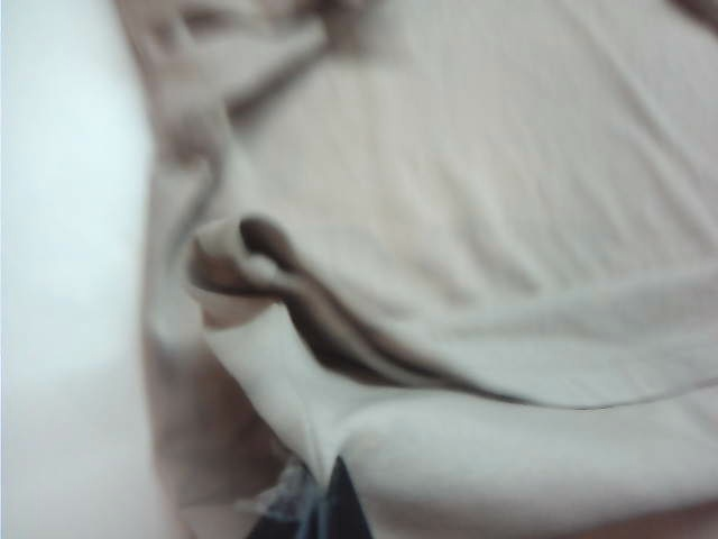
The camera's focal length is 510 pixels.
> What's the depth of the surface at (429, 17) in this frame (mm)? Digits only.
259
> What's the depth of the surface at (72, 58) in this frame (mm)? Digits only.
197
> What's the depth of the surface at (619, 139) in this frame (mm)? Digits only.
290
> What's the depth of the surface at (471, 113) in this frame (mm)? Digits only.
256
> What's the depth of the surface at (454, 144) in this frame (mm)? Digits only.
249
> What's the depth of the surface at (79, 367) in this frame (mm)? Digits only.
177
